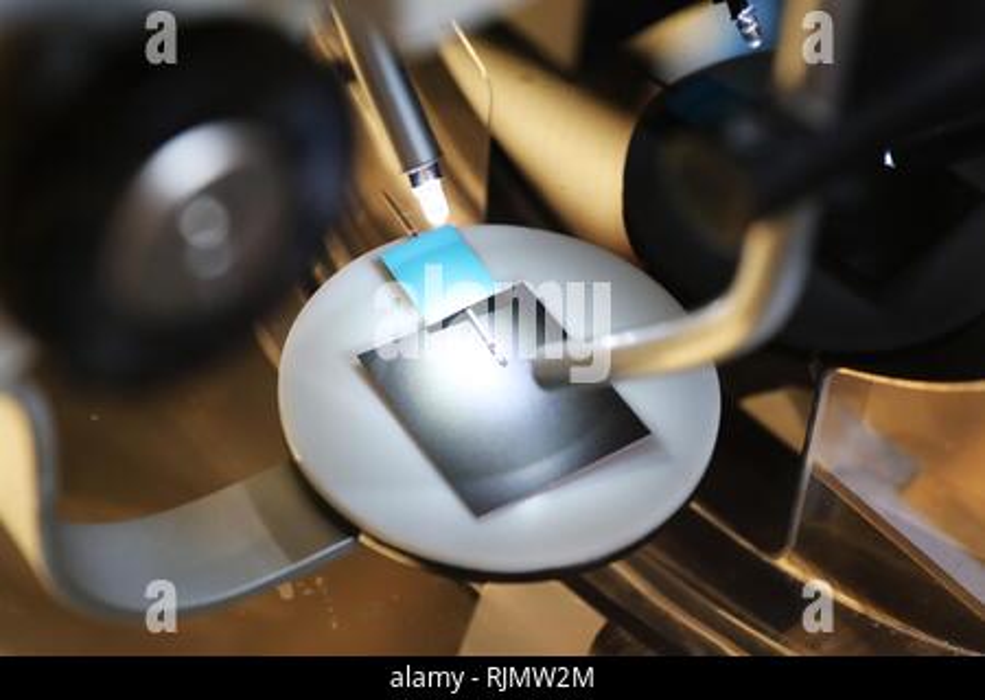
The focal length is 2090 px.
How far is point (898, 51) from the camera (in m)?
0.35
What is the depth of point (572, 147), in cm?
57.0
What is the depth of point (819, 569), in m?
0.53
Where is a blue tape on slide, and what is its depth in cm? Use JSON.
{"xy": [441, 272], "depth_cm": 50.8}
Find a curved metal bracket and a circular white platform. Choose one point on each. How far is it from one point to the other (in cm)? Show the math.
Curved metal bracket: pixel (712, 322), depth: about 39.1 cm
Circular white platform: pixel (421, 493), depth: about 46.4 cm
Gap in the image plane: about 6.8 cm
Depth gap = 46.4 - 39.1 = 7.3 cm
Total distance = sqrt(gap in the image plane^2 + depth gap^2) = sqrt(6.8^2 + 7.3^2) = 10.0 cm
